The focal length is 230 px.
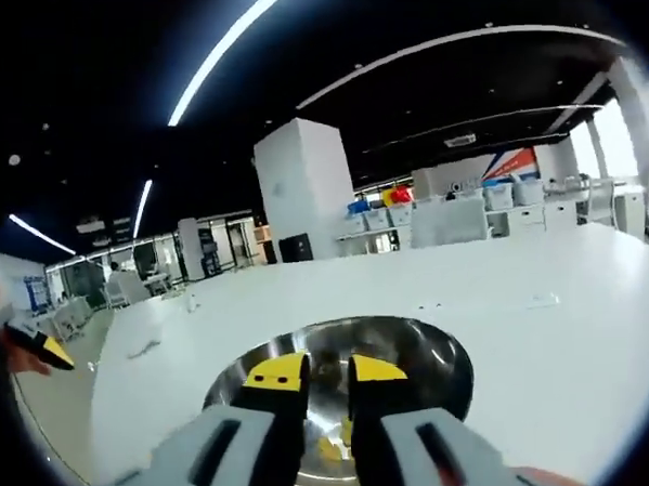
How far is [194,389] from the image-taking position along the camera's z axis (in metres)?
0.267

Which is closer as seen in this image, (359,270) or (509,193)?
(359,270)

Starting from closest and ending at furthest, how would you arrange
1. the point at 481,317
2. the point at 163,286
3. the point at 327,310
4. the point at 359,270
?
1. the point at 481,317
2. the point at 327,310
3. the point at 359,270
4. the point at 163,286

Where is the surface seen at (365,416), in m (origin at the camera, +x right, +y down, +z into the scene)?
(0.013, 0.056, 0.058)

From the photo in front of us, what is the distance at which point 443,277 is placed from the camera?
53.4 cm

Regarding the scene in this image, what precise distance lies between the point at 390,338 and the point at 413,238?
113.5 centimetres

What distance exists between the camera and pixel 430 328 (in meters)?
0.177

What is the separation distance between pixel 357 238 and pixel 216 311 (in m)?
2.563

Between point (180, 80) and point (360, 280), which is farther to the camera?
point (180, 80)

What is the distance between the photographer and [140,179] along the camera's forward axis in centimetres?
311.4

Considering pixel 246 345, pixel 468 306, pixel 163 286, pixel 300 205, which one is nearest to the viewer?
pixel 468 306

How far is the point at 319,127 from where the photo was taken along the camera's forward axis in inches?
126.35

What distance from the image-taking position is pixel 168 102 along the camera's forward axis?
5.833 feet

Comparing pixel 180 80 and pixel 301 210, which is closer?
pixel 180 80

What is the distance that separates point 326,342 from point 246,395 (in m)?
0.169

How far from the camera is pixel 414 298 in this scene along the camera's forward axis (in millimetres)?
464

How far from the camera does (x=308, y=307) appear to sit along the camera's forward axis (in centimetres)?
57.4

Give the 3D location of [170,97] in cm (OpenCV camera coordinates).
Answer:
(-171.7, -162.7, 172.5)

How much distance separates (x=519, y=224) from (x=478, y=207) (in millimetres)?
1098

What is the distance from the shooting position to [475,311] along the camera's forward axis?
32.1cm

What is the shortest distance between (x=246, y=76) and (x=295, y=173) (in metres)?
1.492

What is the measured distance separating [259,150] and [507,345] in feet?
12.602

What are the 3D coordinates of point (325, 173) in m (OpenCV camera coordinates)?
(0.015, -0.980, 3.132)
